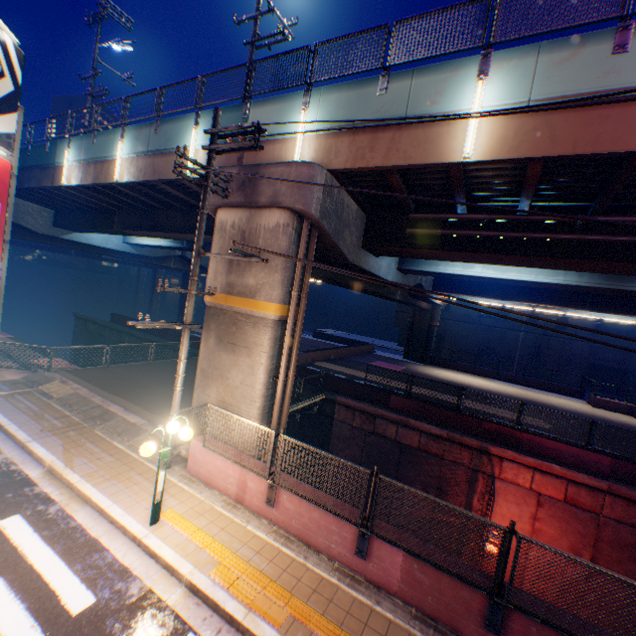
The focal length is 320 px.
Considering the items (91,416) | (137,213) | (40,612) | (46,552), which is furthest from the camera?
(137,213)

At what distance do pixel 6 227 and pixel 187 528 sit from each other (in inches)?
619

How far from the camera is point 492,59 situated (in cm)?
754

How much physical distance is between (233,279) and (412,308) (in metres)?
31.0

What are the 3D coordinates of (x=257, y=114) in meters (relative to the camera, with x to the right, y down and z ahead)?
(-2.07, -6.99, 10.94)

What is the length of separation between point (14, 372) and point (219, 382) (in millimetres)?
11099

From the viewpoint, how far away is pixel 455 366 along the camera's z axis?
3575 centimetres

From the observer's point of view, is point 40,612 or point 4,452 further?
point 4,452

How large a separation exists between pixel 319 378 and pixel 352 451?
449 centimetres

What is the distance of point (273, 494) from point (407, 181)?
9657 millimetres

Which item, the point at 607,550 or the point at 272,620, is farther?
the point at 607,550

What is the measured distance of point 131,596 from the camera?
5.54 m

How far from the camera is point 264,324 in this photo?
31.9 feet

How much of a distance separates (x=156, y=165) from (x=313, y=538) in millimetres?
14790

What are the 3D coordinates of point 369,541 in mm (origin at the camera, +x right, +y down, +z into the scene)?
(1030, 4492, 6402)

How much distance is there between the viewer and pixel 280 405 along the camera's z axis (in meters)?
9.98

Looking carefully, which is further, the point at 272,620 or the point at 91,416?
the point at 91,416

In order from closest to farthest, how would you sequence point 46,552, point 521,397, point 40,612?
point 40,612 → point 46,552 → point 521,397

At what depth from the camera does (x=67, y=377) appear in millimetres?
14297

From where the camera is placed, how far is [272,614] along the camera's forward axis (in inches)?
213

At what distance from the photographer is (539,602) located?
16.1 ft

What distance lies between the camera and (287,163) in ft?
30.5

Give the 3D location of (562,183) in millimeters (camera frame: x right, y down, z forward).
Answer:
(6512, -3579, 8453)
